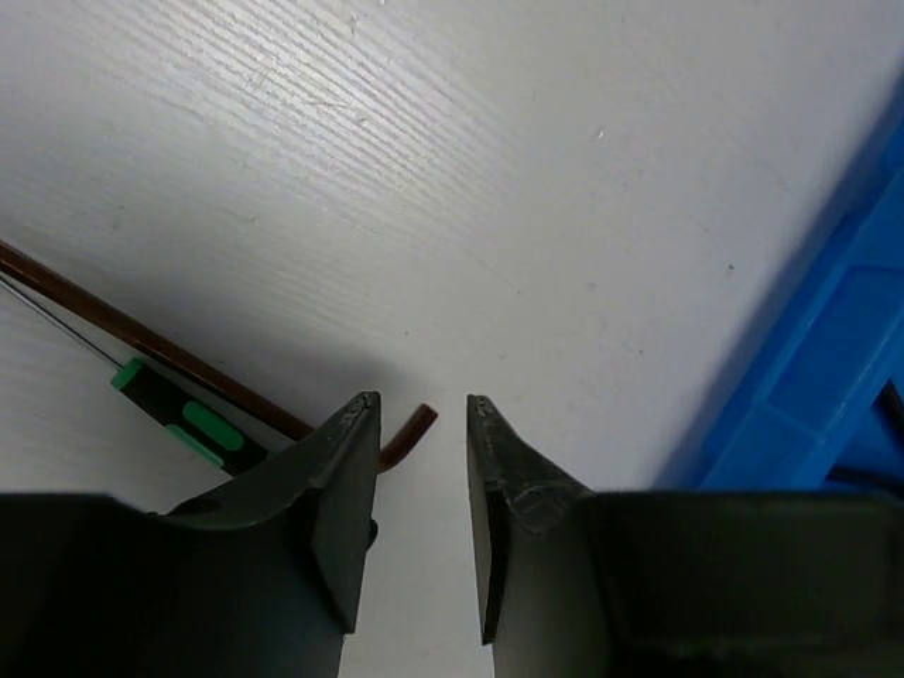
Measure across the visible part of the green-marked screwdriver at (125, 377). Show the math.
Real size: about 1.0 cm
Edges: (117, 388), (139, 359)
Size in the image = sqrt((139 - 117)^2 + (388 - 359)^2) = 36 px
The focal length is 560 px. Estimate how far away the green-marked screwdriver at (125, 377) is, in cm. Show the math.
Depth = focal length * real size / size in the image = 560 * 1.0 / 36 = 15.6 cm
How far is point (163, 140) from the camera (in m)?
0.147
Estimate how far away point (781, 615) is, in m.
0.030
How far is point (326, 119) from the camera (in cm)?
16.0
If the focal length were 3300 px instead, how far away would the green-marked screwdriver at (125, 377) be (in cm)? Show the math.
Depth = focal length * real size / size in the image = 3300 * 1.0 / 36 = 91.7 cm
